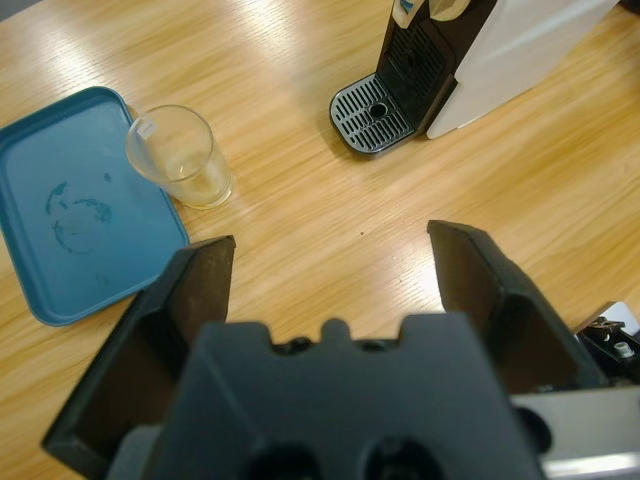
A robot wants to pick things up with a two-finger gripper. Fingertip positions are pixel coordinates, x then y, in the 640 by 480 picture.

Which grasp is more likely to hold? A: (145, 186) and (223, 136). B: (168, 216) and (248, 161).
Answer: A

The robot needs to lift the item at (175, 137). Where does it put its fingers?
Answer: [[145, 188], [222, 131]]

